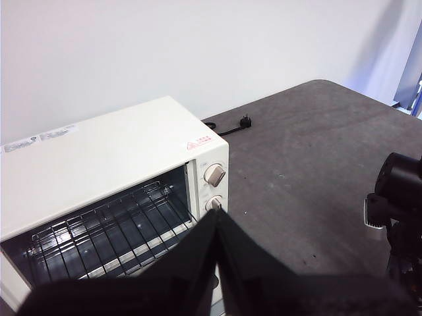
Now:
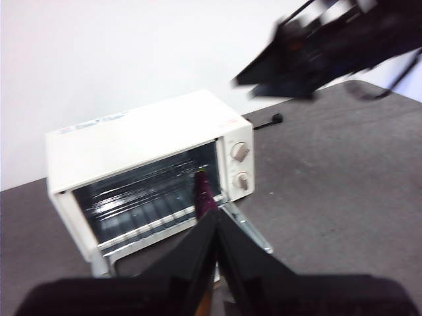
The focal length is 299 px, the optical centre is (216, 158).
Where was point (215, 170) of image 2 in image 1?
[185, 195]
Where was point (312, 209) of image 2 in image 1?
[290, 230]
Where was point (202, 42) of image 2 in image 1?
[161, 37]
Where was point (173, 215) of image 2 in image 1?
[133, 252]
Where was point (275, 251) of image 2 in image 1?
hidden
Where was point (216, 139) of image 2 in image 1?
[187, 163]
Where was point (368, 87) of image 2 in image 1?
[334, 88]
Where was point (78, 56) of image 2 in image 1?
[7, 54]
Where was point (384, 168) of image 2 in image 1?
[359, 179]
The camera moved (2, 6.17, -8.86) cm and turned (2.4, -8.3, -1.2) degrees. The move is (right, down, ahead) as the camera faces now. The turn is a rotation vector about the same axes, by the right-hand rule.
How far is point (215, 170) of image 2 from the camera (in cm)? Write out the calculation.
In image 1: (185, 195)
Lens distortion: small
Corrected for the turn = (185, 195) rotated by (-2.4, 8.3, 1.2) degrees = (227, 207)
Shift in y = 207 − 170 = 37 px
Pixels from centre = 207 − 158 = 49 px
Depth = (focal length × move down − pixels from centre × move ahead) / shift = (299 × 6.17 − 49 × (-8.86)) / 37 = (1844.83 − (-434.14)) / 37 = 2278.97 / 37 = 61.6 cm
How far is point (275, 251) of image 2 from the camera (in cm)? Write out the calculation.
In image 1: hidden, so can't triangulate
Estimated depth ≈ 57.1 cm
